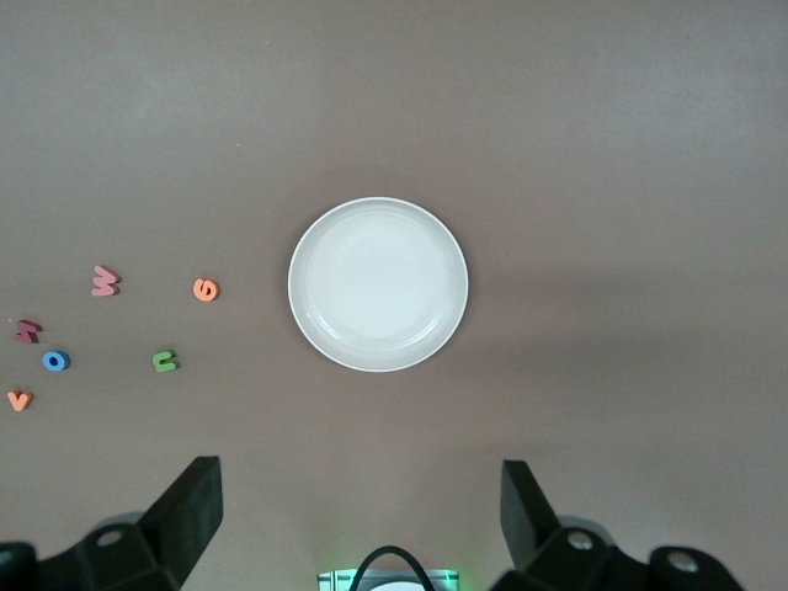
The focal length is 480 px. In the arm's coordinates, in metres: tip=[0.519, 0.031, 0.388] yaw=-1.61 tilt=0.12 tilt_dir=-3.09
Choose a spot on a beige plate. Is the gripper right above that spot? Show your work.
Beige plate: at (378, 282)
Spot straight below the gripper: (379, 268)
Gap right in the image: about -0.001 m
Gap up in the image: about -0.016 m
Image right, in the arm's axes = (cos(yaw), sin(yaw)) = (cos(-1.61), sin(-1.61)) = (-0.039, -0.999)
Image up, in the arm's axes = (-sin(yaw), cos(yaw)) = (0.999, -0.039)
Move = gap right * image right + gap up * image up = -0.001 * (-0.039, -0.999) + (-0.016) * (0.999, -0.039) = (-0.016, 0.002) m
New position = tip + move = (0.519, 0.031) + (-0.016, 0.002) = (0.503, 0.033) m
Distance to move = sqrt((-0.016)^2 + 0.002^2) = 0.016 m
Lined up (within 0.02 m)? 0.016 < 0.02, so yes
